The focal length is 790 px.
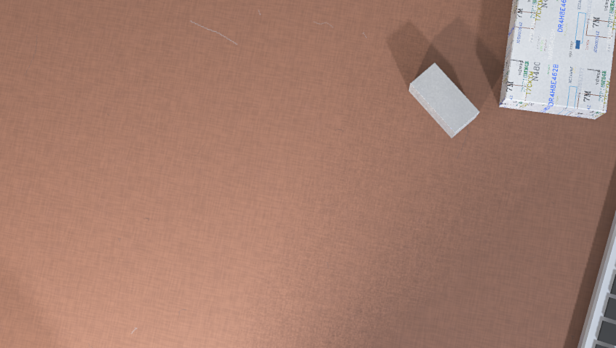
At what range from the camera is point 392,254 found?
65.2 centimetres

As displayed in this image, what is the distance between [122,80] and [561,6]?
1.221 feet

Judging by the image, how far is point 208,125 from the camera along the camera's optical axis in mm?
677

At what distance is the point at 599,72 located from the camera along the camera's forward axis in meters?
0.620

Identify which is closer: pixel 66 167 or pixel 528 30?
pixel 528 30

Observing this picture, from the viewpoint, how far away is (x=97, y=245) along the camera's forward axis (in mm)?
674

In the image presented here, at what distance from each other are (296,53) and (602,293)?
317 mm

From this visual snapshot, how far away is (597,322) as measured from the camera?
2.032ft

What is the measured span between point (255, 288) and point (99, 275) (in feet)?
0.439

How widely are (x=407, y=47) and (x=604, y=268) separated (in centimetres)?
24.1

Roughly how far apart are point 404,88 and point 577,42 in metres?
0.141

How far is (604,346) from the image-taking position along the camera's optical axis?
2.015 ft

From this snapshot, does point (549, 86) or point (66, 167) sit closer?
point (549, 86)

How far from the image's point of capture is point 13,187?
2.251 ft

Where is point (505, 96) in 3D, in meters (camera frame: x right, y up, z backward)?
(0.156, 0.061, -0.626)

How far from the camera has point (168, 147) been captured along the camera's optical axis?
0.678m

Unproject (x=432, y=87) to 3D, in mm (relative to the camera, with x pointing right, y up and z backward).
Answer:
(100, 70, -634)

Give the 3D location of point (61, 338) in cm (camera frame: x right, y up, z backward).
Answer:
(-20.9, -14.0, -66.9)

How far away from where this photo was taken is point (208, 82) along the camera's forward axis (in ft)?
2.233

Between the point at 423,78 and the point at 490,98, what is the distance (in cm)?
6.5
